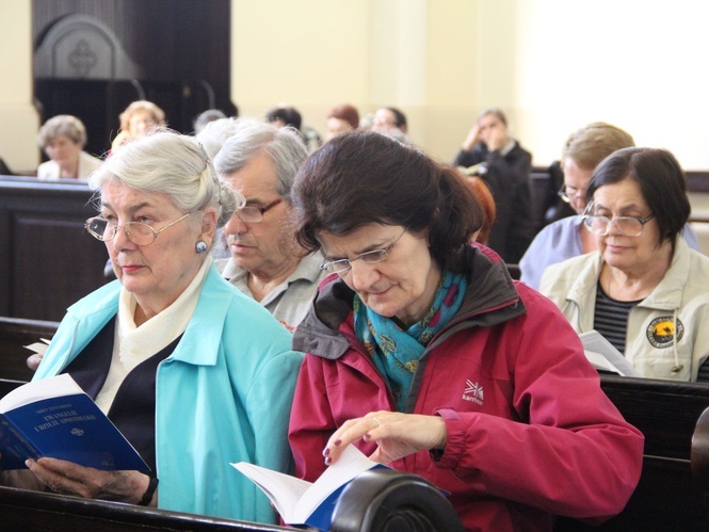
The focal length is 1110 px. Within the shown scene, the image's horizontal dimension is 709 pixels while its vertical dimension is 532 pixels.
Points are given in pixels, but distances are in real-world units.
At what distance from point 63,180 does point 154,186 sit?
4387 mm

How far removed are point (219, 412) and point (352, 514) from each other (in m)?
0.93

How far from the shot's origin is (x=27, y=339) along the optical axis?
350cm

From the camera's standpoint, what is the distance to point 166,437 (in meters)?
2.41

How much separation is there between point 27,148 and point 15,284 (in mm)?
4601

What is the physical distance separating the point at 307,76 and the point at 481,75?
1.84 meters

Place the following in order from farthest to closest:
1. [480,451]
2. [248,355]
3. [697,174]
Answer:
[697,174] > [248,355] > [480,451]

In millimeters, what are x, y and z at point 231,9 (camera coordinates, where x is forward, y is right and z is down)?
(11576, -1285, -2692)

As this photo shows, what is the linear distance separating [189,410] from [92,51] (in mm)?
9647

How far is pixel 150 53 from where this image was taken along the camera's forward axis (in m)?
11.7

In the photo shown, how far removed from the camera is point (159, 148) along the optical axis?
2592 millimetres

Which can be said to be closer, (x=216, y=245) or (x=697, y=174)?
(x=216, y=245)

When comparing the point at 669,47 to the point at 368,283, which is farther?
the point at 669,47

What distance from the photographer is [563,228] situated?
14.2 ft

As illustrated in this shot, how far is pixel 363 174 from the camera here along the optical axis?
2.12 m

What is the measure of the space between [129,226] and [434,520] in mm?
1200

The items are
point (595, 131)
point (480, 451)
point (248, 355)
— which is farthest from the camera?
point (595, 131)

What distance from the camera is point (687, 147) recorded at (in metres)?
10.0

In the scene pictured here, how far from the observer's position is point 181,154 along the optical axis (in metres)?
2.61

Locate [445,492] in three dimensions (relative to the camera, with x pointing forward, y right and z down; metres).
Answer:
(1.92, 0.16, 0.39)

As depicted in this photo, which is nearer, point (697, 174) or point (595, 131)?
point (595, 131)

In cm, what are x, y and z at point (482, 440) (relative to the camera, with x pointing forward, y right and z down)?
(195, 23, 31)

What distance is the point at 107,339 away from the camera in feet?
8.82
